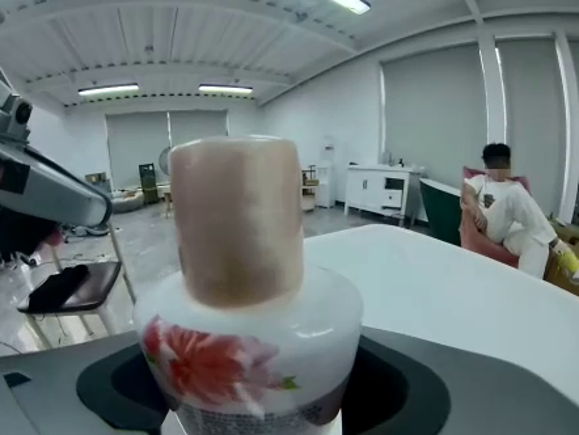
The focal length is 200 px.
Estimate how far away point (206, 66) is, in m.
3.06
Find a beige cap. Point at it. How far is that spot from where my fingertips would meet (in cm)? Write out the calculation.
Where the fingertips would meet: pixel (252, 317), depth ≈ 10.7 cm
Beige cap: pixel (233, 186), depth ≈ 6.1 cm
Forward = object depth − fingertip depth = 6.1 − 10.7 = -4.6 cm
Right of the fingertips ≈ -0.3 cm
Down from the fingertips ≈ -6.5 cm
Distance = √(forward² + right² + down²) = √((-4.6)² + (-0.3)² + (-6.5)²) = 8.0 cm
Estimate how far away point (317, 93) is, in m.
3.51
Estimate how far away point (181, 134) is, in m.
4.73
